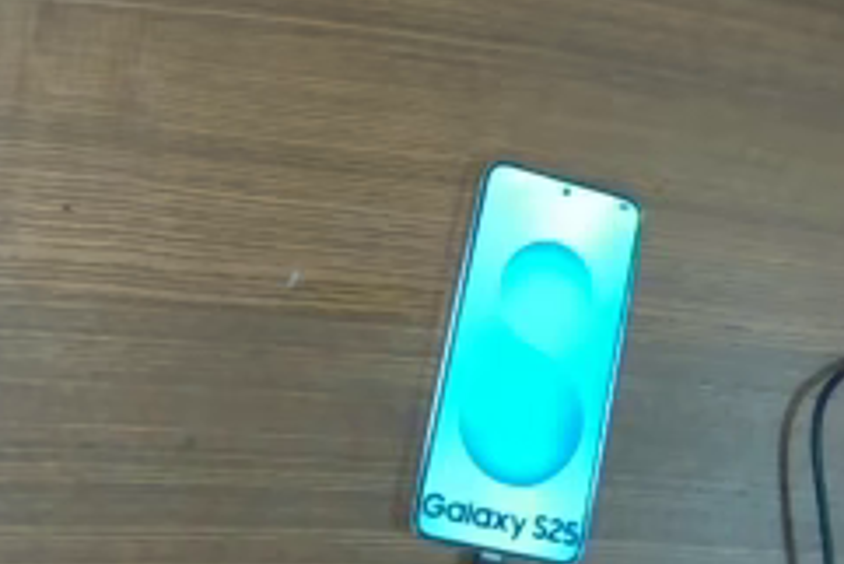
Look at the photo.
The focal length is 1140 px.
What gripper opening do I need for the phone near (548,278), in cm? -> I'd put it at 7.0 cm.
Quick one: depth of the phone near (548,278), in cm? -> 44.7 cm.
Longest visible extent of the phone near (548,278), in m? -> Approximately 0.144 m.
